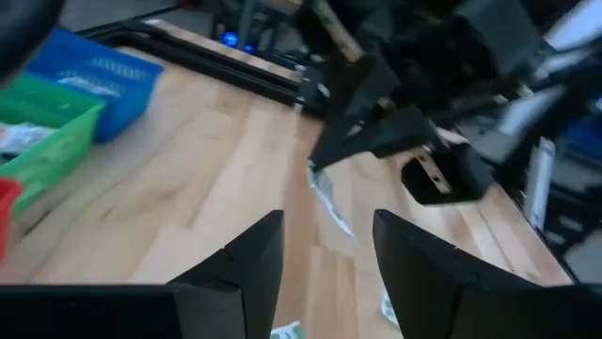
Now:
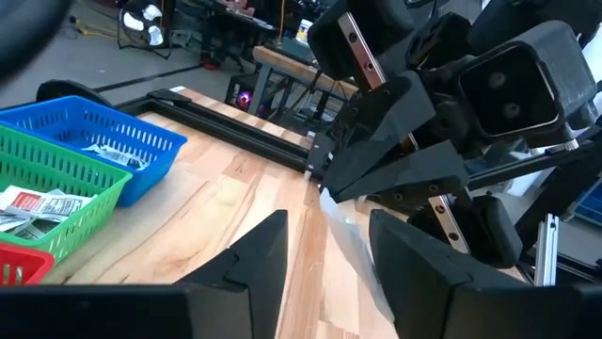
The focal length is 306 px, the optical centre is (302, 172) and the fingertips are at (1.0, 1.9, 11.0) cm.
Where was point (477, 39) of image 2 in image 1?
out of view
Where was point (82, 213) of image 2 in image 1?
[47, 144]
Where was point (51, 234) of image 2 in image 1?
[12, 165]
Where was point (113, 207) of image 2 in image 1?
[89, 140]
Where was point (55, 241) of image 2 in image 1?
[22, 172]
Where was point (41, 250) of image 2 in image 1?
[6, 179]
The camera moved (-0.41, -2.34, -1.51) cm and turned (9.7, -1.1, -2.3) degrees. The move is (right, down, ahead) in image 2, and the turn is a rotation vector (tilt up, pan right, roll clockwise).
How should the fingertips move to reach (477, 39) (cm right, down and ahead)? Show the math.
In image 1: out of view, so can't triangulate
Depth by eye ≈ 20.9 cm
Right of the camera ≈ 12.1 cm
Down from the camera ≈ -9.2 cm
Offset = (right, down, depth) - fingertips = (12.1, -9.2, 20.9) - (1.0, 1.9, 11.0) = (11.1, -11.1, 9.9) cm
Between the fingers? no
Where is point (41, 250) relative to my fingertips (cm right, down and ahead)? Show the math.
In image 1: (6, 179)
Lens distortion: small
With the camera's turn undone = (6, 179) rotated by (-9.7, 1.1, 2.3) degrees = (12, 219)
Shift in y = 219 - 250 = -31 px
Pixels from centre = 219 - 172 = 47 px
Depth = (focal length × move down - pixels from centre × move ahead) / shift = (306 × (-2.34) - 47 × (-1.51)) / (-31) = (-716.04 - (-70.97)) / (-31) = -645.07 / (-31) = 20.8 cm
Right of the camera ≈ -18.0 cm
Down from the camera ≈ 5.4 cm
Offset = (right, down, depth) - fingertips = (-18.0, 5.4, 20.8) - (1.0, 1.9, 11.0) = (-19.0, 3.5, 9.8) cm
Between the fingers? no
